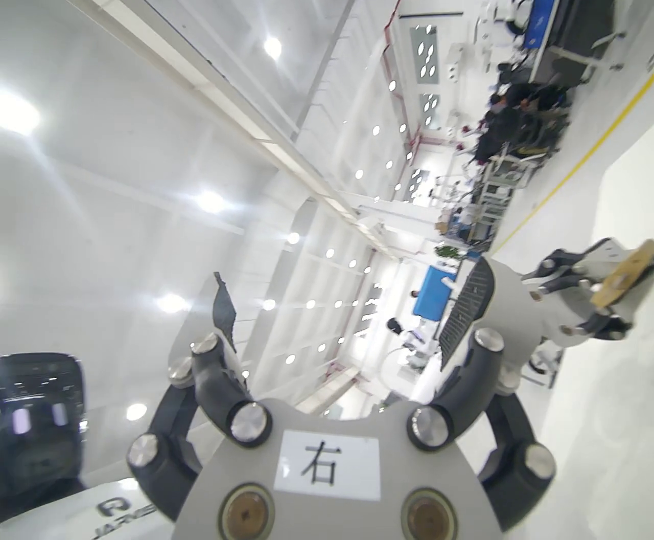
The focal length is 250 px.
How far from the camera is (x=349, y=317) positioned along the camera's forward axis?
8302mm

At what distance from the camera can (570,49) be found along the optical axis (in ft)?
6.913

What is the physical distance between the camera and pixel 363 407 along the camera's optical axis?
7444 millimetres

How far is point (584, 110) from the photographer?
2.711m

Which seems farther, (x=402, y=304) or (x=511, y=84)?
(x=402, y=304)

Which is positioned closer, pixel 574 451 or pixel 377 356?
pixel 574 451

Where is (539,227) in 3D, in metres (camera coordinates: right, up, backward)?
(2.914, 0.375, -3.249)

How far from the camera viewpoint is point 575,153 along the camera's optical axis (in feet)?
8.941

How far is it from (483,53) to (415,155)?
5044 millimetres

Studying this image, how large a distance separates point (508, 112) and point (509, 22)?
1300 mm

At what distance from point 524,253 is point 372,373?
578.7cm

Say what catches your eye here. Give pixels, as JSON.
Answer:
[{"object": "padlock", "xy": [620, 277]}]

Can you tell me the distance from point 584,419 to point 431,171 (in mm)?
8787

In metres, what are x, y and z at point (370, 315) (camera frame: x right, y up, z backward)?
(1.416, -2.001, -8.139)

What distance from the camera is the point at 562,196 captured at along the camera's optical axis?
2.757 meters

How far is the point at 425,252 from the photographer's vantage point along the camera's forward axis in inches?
296.76

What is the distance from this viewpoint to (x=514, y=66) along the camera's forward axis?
3.203 metres

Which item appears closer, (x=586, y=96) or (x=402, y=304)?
(x=586, y=96)
